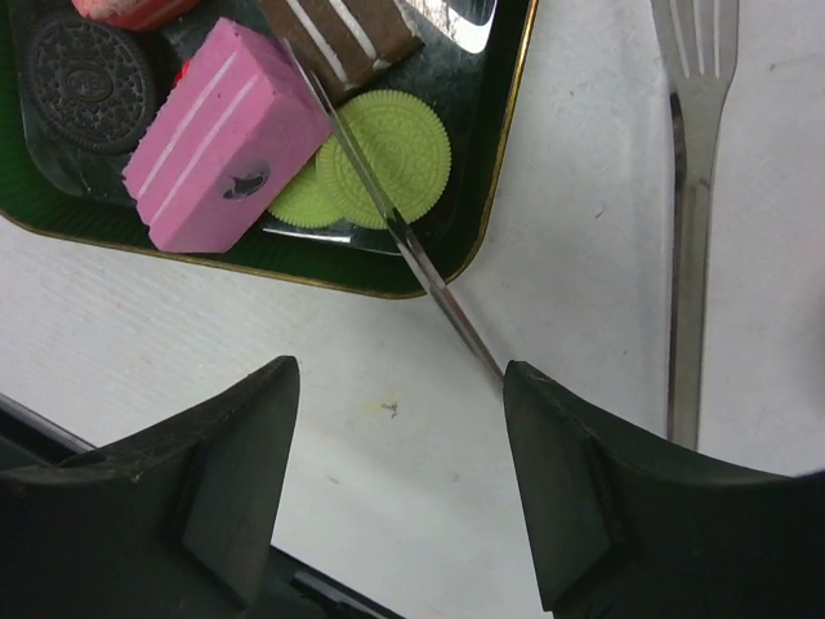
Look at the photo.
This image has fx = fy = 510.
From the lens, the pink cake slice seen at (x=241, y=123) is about 14 centimetres away.
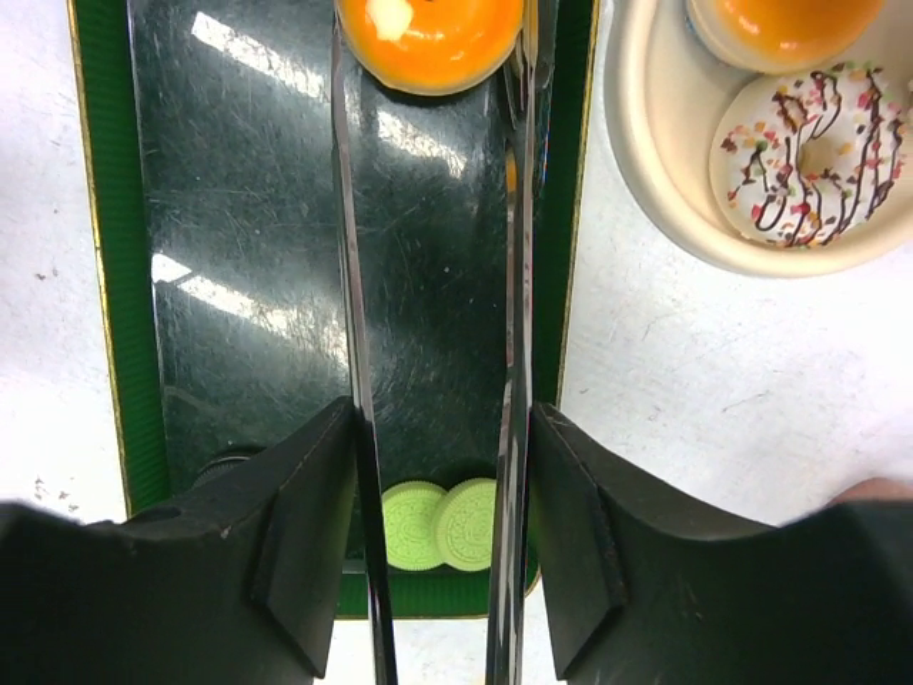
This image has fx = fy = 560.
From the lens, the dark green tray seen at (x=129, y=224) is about 22 centimetres away.
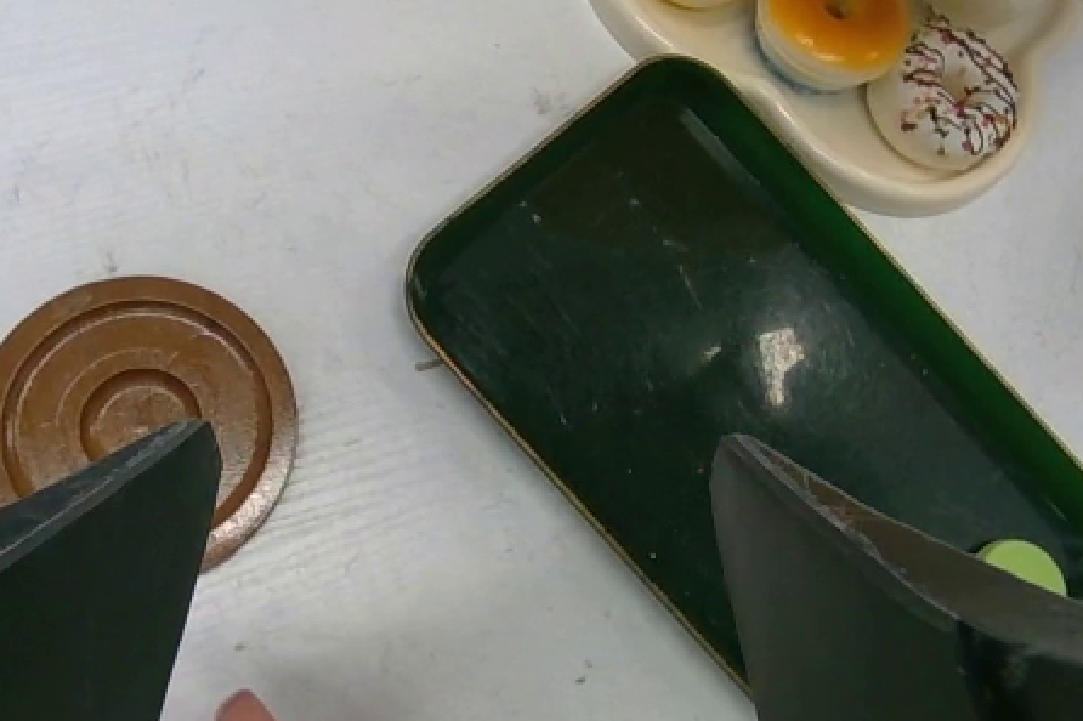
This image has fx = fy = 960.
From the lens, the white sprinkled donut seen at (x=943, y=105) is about 42 centimetres away.
